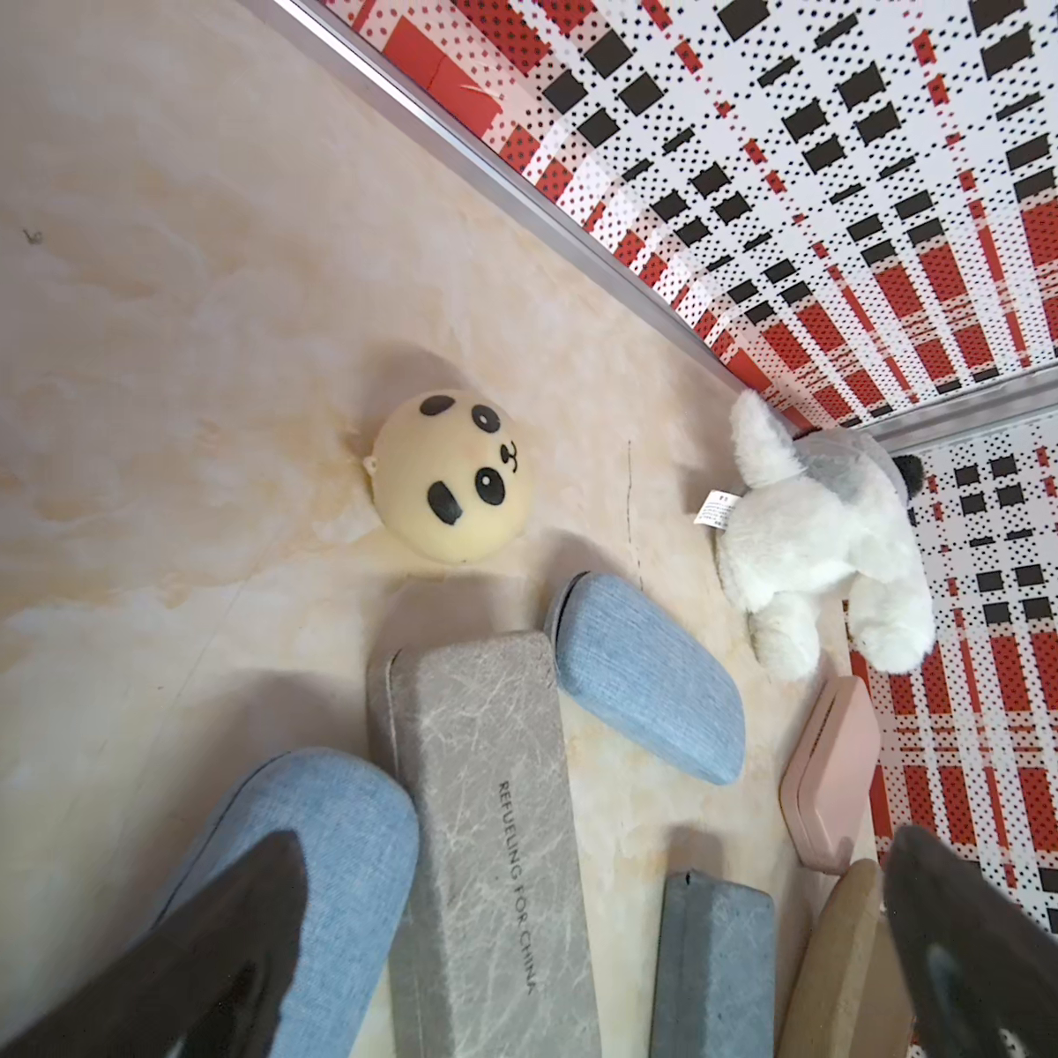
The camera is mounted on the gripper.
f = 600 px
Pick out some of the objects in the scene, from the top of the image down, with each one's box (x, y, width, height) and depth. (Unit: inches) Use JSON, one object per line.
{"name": "yellow panda squishy ball", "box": [365, 390, 168, 173], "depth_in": 8.7}
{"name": "white plush dog", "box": [717, 392, 218, 288], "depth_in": 14.8}
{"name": "blue fabric glasses case", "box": [547, 572, 198, 213], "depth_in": 11.1}
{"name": "gray marble glasses case", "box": [368, 632, 233, 426], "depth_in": 7.8}
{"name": "pink glasses case", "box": [779, 675, 102, 200], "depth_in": 17.0}
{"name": "tan case", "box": [778, 861, 135, 197], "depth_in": 14.3}
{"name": "blue fabric glasses case", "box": [650, 870, 126, 188], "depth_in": 11.1}

